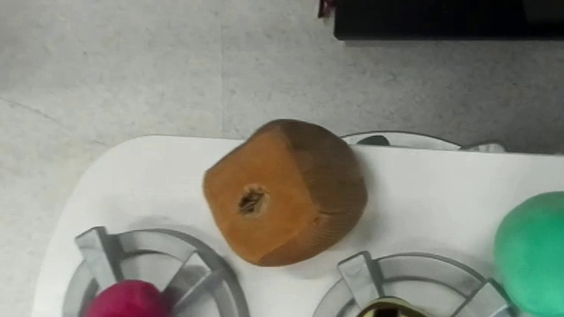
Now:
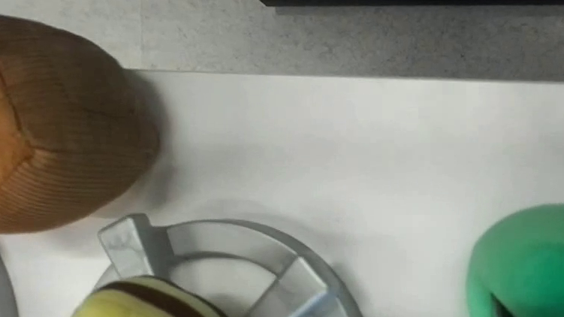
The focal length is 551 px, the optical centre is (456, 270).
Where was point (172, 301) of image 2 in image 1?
[419, 315]
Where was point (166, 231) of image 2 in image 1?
[378, 262]
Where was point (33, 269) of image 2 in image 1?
[264, 287]
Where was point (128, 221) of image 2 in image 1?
[360, 256]
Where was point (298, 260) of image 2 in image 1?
[486, 285]
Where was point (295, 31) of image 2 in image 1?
[363, 61]
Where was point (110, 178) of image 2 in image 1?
[346, 227]
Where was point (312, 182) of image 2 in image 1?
[481, 227]
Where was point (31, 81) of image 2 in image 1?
[314, 168]
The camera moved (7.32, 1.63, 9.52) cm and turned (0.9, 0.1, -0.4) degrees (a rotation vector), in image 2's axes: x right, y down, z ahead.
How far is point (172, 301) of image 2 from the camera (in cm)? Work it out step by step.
In image 1: (419, 315)
Lens distortion: small
Without the rotation = (419, 315) rotated by (-0.9, -0.1, 0.4) degrees = (418, 323)
Parallax in x = 418 - 172 = 246 px
Pixels from centre = 418 - 456 = -38 px
Depth = (focal length × move right - pixels from centre × move ahead) / parallax = (551 × 7.32 - (-38) × 9.52) / 246 = (4033.32 - (-361.76)) / 246 = 4395.08 / 246 = 17.9 cm
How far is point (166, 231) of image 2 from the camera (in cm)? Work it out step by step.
In image 1: (378, 262)
Lens distortion: small
Without the rotation = (378, 262) rotated by (-0.9, -0.1, 0.4) degrees = (377, 270)
Parallax in x = 377 - 166 = 211 px
Pixels from centre = 377 - 456 = -79 px
Depth = (focal length × move right - pixels from centre × move ahead) / parallax = (551 × 7.32 - (-79) × 9.52) / 211 = (4033.32 - (-752.08)) / 211 = 4785.4 / 211 = 22.7 cm
